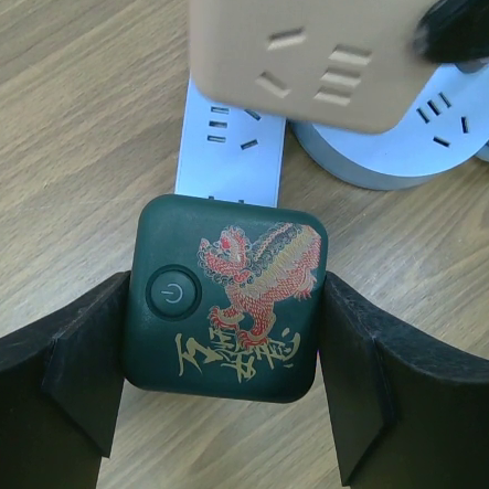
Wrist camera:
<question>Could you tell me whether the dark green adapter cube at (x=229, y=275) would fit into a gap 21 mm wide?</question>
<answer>no</answer>
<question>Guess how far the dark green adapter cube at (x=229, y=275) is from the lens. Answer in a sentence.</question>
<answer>From the lens, the dark green adapter cube at (x=229, y=275) is about 12.2 cm away.</answer>
